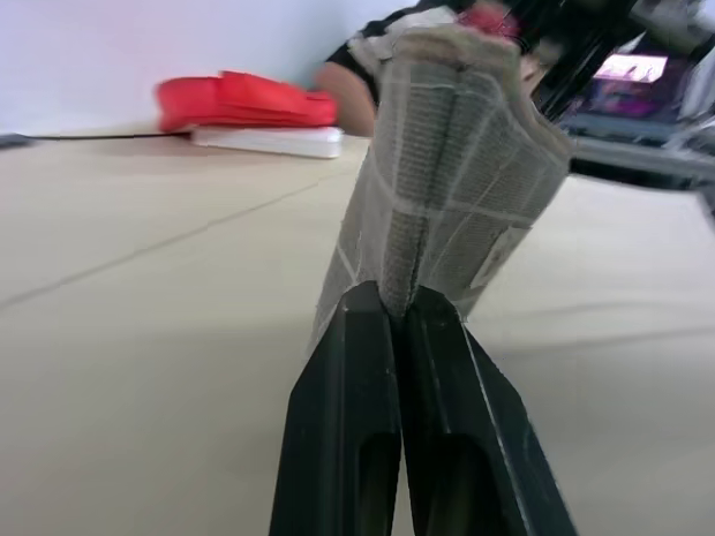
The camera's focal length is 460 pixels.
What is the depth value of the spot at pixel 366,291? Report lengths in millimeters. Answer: That's 80 mm.
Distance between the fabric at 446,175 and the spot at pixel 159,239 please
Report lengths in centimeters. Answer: I get 30.0 cm.
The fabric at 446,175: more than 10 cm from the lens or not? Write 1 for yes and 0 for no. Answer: 0
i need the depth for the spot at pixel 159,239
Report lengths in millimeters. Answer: Approximately 328 mm.
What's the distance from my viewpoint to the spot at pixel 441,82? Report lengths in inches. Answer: Estimated at 2.7 in.
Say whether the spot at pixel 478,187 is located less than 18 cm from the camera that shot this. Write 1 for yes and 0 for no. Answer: 1
